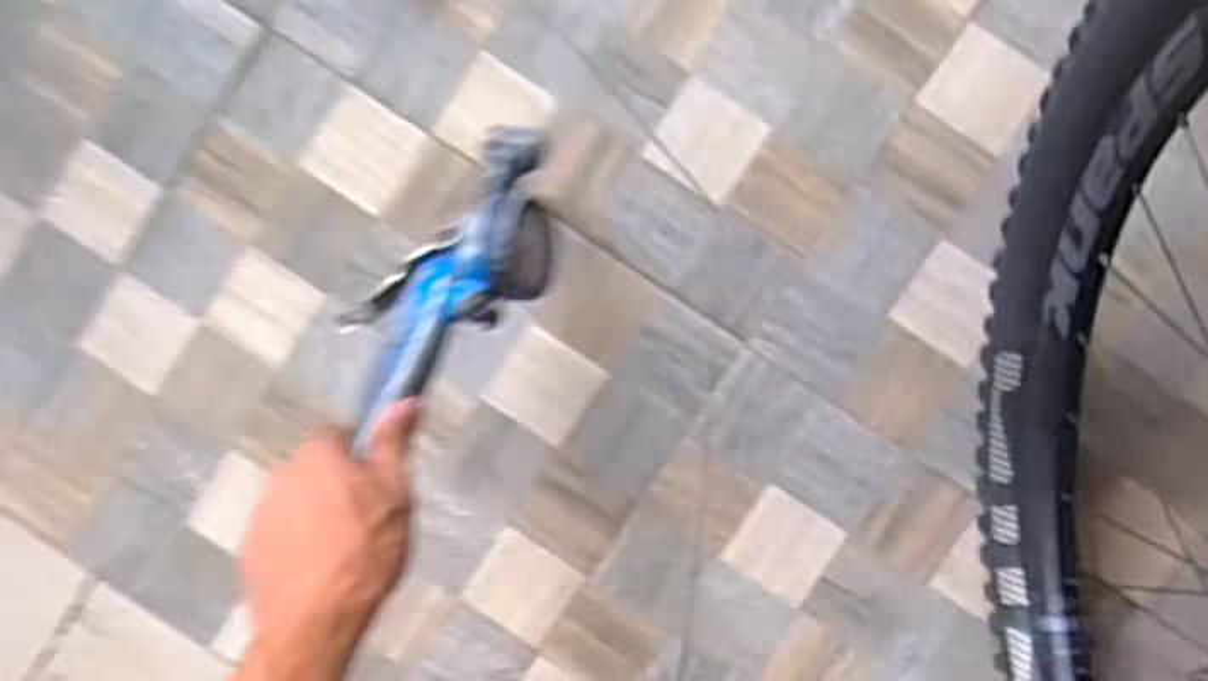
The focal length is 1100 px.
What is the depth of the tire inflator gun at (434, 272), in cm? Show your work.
Edges: (536, 130), (355, 449)
Physical span ≈ 21.7 cm
Span in the image = √((536 − 355)² + (449 − 130)²) = 367 px
Depth = focal length × physical span / span in the image = 1100 × 21.7 / 367 = 65.0 cm
